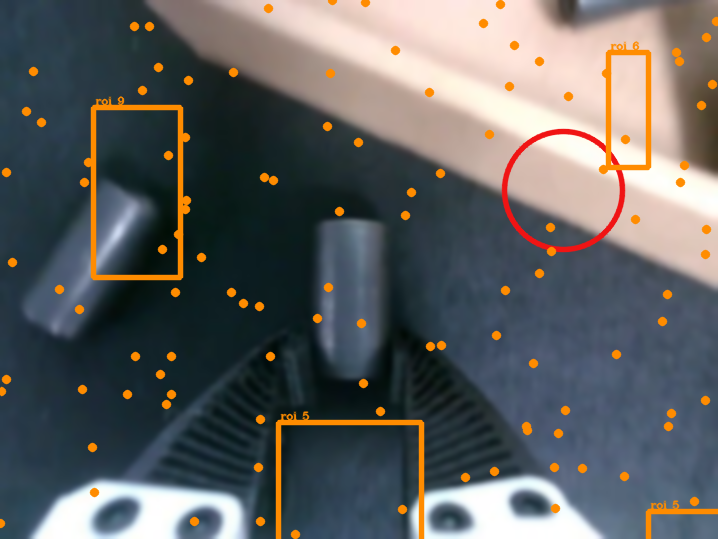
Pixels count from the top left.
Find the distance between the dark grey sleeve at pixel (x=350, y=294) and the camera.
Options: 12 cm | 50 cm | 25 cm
12 cm
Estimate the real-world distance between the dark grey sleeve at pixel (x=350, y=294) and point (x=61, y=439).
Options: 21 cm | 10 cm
10 cm
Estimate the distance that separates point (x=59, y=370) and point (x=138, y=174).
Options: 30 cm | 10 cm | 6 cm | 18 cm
6 cm
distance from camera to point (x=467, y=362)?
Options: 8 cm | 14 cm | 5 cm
14 cm
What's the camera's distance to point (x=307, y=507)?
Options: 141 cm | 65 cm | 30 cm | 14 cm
14 cm
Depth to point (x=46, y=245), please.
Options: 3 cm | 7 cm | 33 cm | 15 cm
15 cm
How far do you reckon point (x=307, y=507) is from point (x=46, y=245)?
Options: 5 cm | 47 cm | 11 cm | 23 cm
11 cm
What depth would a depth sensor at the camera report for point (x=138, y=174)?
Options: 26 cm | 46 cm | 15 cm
15 cm
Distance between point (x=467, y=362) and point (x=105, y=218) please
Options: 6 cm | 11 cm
11 cm
